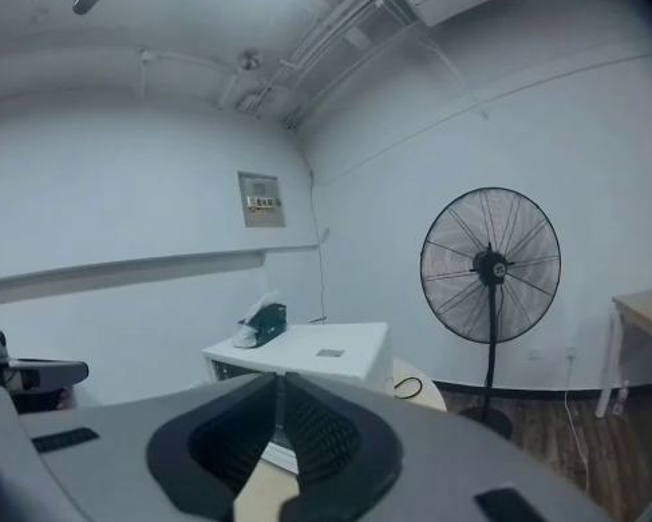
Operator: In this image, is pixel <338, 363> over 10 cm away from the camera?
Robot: Yes.
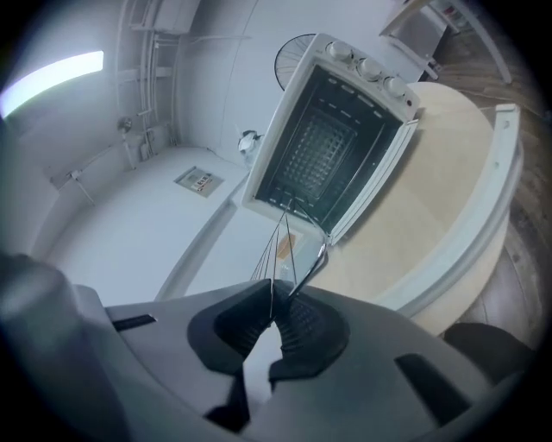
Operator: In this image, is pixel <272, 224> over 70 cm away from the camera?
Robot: Yes.
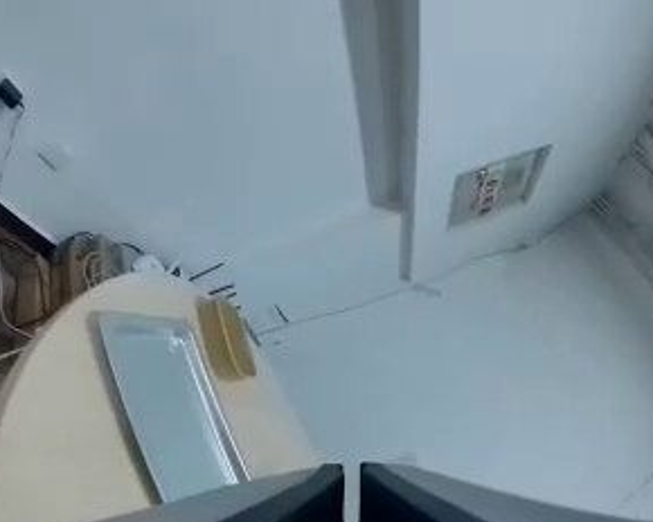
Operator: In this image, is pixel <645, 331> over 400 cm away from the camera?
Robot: No.
